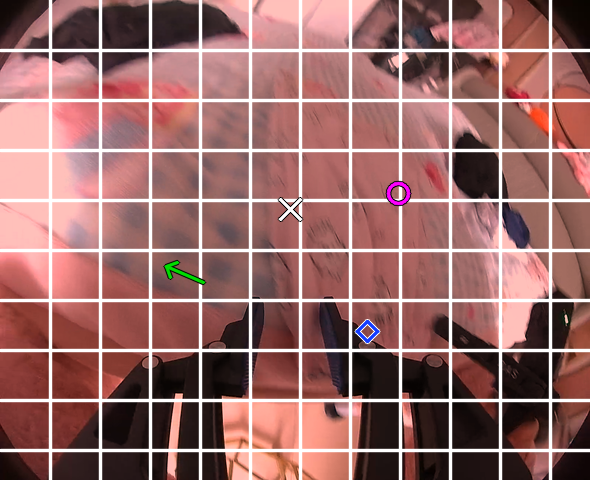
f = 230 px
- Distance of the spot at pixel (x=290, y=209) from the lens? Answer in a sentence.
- That's 17.4 centimeters.
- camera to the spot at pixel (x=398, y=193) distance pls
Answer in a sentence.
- The depth is 26.3 centimeters.
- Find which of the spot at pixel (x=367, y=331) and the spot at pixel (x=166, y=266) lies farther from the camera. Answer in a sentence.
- I think the spot at pixel (x=367, y=331).
